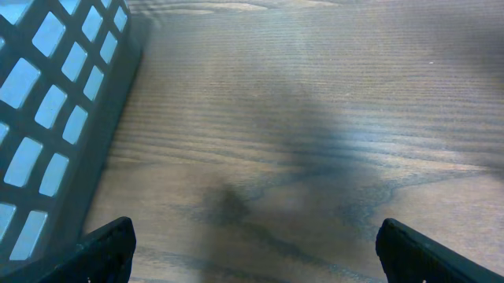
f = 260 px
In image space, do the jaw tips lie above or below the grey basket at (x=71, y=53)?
below
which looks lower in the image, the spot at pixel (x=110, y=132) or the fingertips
the fingertips
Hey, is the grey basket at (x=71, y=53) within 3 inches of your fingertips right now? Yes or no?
no
